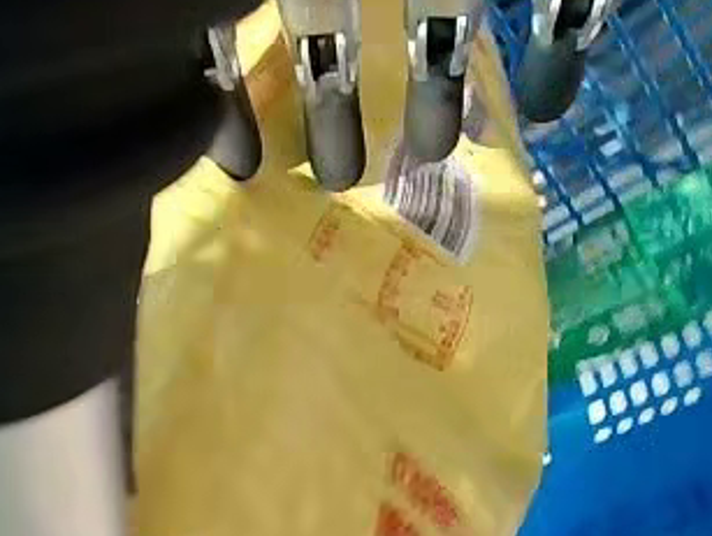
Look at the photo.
distance from the surface at (611, 219) to the surface at (170, 321) is roughly 29 centimeters
From the viewpoint of this photo, the surface at (611, 219) is 37 centimeters away.
The surface at (404, 513) is at a depth of 13 centimeters.
From the lens, the surface at (321, 8) is about 13 centimeters away.
Comparing how far the surface at (286, 261) and the surface at (54, 493) are from the camera, the nearer is the surface at (54, 493).
